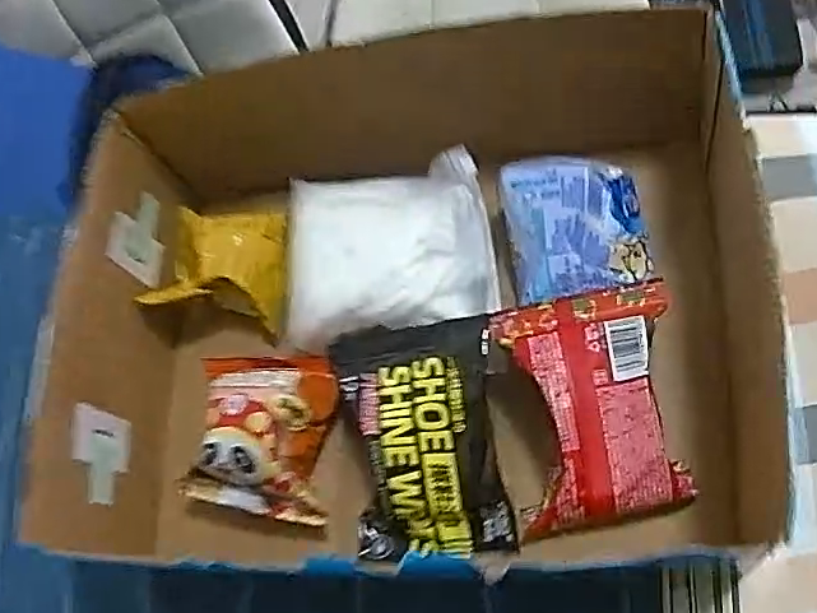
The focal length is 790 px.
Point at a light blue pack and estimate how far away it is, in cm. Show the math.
Pixel: (572, 230)
Edges: (508, 237), (640, 210)
Apparent size = √((640 - 508)² + (237 - 210)²) = 135 px
Physical size ≈ 7.1 cm
Distance from the camera = focal length · physical size / apparent size = 790 · 7.1 / 135 = 41.5 cm
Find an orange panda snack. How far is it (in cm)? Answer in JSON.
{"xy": [255, 440], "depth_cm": 38.8}
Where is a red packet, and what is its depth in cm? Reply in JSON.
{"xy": [597, 419], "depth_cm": 35.9}
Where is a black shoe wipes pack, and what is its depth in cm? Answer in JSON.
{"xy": [425, 454], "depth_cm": 37.6}
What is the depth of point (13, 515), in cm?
42.3
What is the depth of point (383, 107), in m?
0.403
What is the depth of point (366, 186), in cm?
41.9
